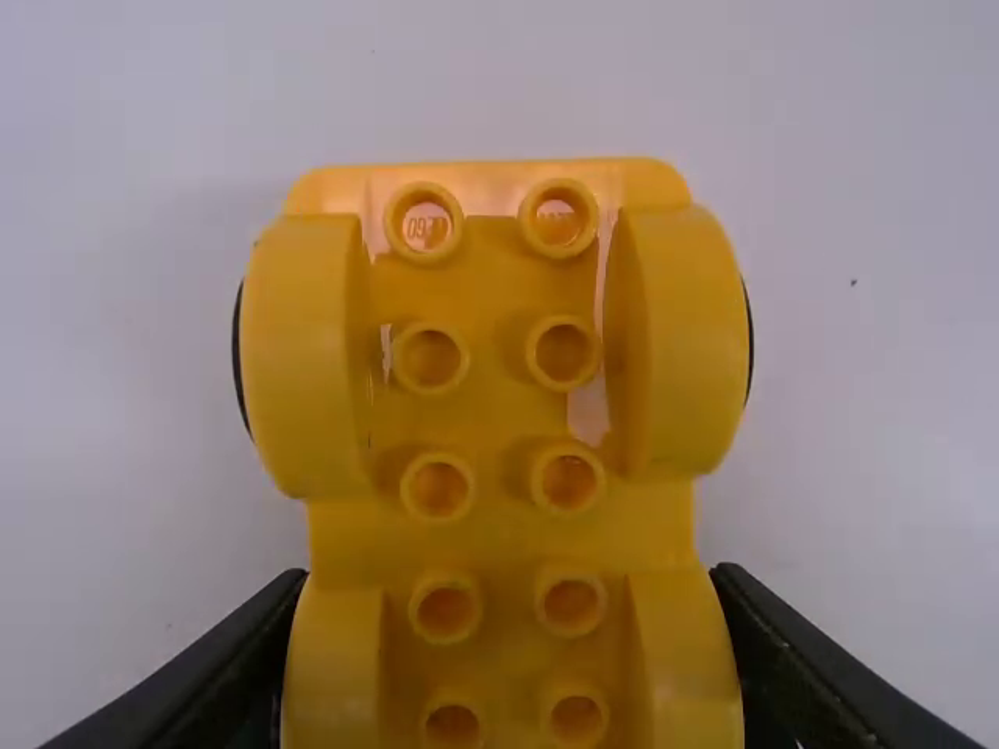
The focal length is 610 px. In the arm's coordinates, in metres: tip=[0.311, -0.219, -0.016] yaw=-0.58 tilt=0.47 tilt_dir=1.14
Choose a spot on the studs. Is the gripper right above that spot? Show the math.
Studs: pixel (439, 489)
Where the gripper would land: (516, 601)
Offset right in the image ≈ -0.008 m
Offset up in the image ≈ 0.021 m
Image right, in the arm's axes = (cos(yaw), sin(yaw)) = (cos(-0.58), sin(-0.58)) = (0.836, -0.548)
Image up, in the arm's axes = (-sin(yaw), cos(yaw)) = (0.548, 0.836)
Move = offset right × image right + offset up × image up = -0.008 × (0.836, -0.548) + 0.021 × (0.548, 0.836) = (0.005, 0.022) m
Goal = tip + move = (0.311, -0.219) + (0.005, 0.022) = (0.316, -0.197) m
Length of the move = √(0.005² + 0.022²) = 0.023 m
Lined up (within 0.02 m)? 0.023 ≥ 0.02, so no
